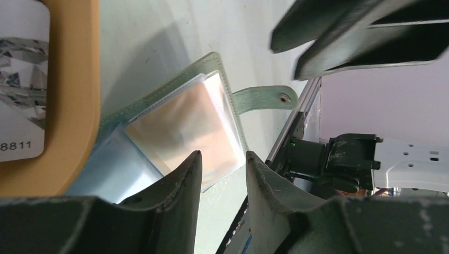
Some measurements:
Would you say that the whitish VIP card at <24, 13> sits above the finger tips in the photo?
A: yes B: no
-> A
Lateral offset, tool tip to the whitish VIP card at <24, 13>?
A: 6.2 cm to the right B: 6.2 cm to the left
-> B
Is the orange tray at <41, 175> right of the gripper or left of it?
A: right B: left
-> B
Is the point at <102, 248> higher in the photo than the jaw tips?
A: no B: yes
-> A
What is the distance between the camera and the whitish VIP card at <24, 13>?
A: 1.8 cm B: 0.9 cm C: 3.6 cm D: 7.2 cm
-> D
